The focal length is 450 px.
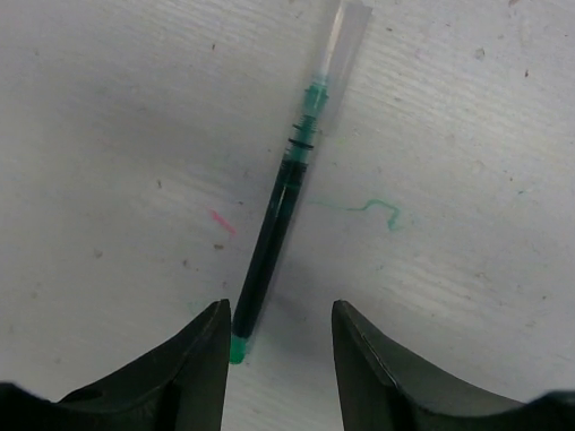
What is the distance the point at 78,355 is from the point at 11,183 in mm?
78

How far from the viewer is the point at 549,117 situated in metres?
0.156

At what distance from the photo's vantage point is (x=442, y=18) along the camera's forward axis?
0.152 metres

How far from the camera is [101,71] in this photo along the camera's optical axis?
0.538 ft

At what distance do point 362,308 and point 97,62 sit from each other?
5.38 inches

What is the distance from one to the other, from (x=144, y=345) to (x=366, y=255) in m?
0.101

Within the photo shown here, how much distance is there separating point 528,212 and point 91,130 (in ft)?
0.545

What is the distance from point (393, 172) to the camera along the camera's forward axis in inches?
6.46

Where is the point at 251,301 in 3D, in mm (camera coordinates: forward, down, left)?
(173, 34, 14)

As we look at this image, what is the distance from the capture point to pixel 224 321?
5.18 inches

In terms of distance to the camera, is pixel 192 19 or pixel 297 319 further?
pixel 297 319

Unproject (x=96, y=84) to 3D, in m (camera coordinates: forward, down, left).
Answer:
(0.165, -0.049, 0.071)

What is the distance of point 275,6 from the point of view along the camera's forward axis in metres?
0.155

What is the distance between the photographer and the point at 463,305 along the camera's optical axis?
17.3 cm

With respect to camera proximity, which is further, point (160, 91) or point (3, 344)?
point (3, 344)

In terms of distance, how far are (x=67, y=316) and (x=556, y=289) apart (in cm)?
19.9

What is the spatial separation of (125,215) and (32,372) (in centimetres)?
8.9

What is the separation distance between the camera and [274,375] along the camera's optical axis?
7.33 inches

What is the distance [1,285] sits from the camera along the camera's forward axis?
7.35 inches

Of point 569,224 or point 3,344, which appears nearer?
point 569,224

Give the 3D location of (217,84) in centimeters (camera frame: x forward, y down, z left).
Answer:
(16.2, -4.7, 2.5)
